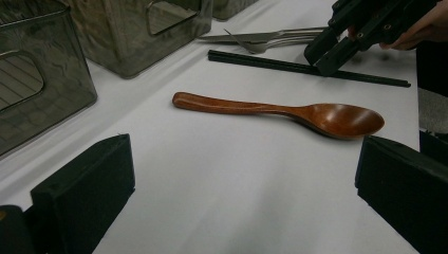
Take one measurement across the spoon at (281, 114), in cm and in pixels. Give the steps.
Actual size ≈ 18.4 cm
Endpoints: (173, 103), (383, 126)
Size in the image = √((383 − 173)² + (126 − 103)²) = 211 px
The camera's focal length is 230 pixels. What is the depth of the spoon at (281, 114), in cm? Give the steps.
Distance = focal length × actual size ÷ size in the image = 230 × 18.4 ÷ 211 = 20.1 cm
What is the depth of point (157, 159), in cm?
17.2
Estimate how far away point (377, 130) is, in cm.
19.6
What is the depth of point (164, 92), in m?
0.222
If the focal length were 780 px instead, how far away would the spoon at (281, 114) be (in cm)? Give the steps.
Distance = focal length × actual size ÷ size in the image = 780 × 18.4 ÷ 211 = 68.0 cm
